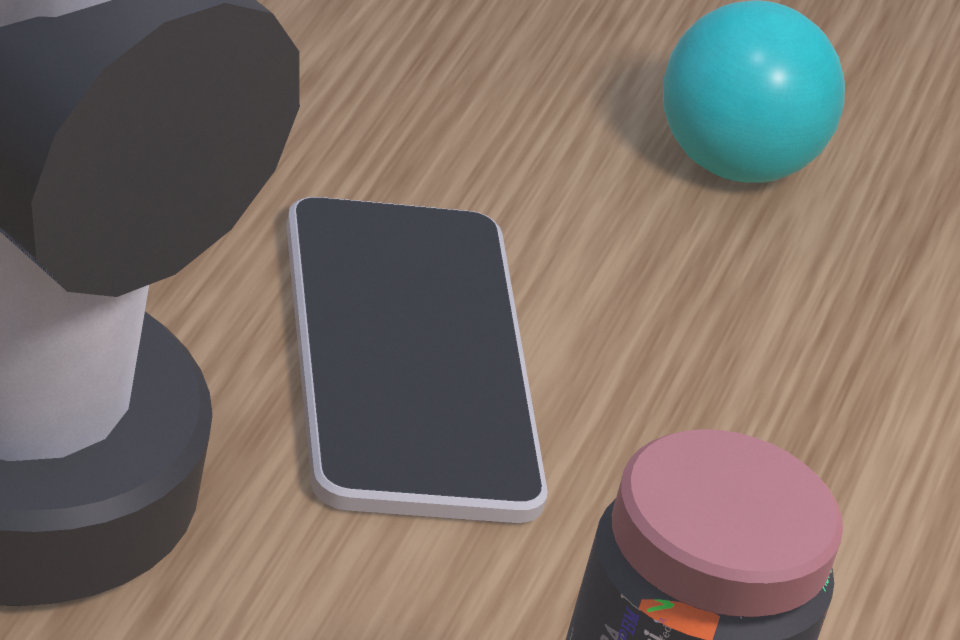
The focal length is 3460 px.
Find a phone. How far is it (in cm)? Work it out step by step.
Position in the image: (412, 363)
Edges: (300, 371), (522, 349)
Apparent size = √((522 - 300)² + (371 - 349)²) = 223 px
Actual size ≈ 7.1 cm
Depth = focal length · actual size / apparent size = 3460 · 7.1 / 223 = 110.2 cm
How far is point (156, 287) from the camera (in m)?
1.055
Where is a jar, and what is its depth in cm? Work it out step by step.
Position in the image: (711, 545)
Edges: (595, 534), (841, 534)
Apparent size = 841 - 595 = 246 px
Actual size ≈ 6.1 cm
Depth = focal length · actual size / apparent size = 3460 · 6.1 / 246 = 85.8 cm
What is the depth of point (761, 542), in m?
0.835
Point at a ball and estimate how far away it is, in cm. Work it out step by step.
Position in the image: (753, 91)
Edges: (663, 92), (844, 92)
Apparent size = 844 - 663 = 181 px
Actual size ≈ 5.9 cm
Depth = focal length · actual size / apparent size = 3460 · 5.9 / 181 = 112.8 cm
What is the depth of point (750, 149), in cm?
112.7
